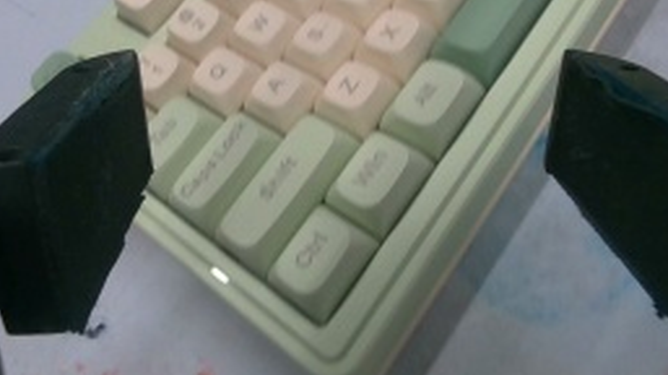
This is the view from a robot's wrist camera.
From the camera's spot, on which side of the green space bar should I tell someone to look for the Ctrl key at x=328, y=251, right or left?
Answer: left
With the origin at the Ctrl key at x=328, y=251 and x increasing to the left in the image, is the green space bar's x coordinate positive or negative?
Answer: negative
